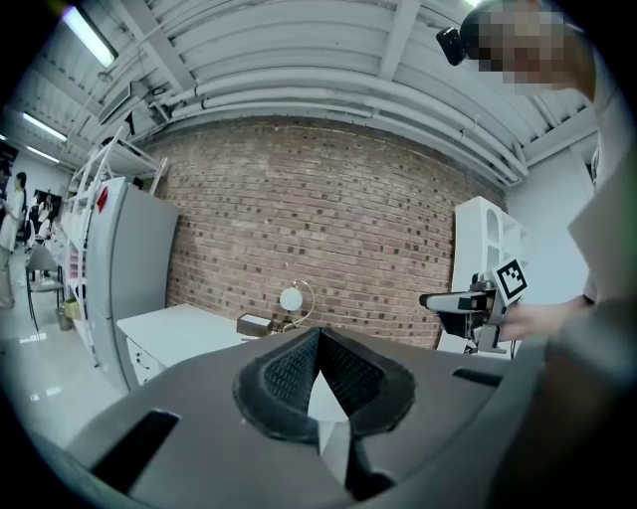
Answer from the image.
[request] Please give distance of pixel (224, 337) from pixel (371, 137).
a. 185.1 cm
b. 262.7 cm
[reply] a
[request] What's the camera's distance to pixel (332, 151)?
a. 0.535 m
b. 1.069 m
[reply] b
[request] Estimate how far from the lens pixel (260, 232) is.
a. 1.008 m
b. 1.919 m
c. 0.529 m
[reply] a
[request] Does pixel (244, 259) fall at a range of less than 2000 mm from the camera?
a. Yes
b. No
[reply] a
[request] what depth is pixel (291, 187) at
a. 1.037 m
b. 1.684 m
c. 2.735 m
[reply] a
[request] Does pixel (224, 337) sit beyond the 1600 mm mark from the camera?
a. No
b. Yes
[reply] a
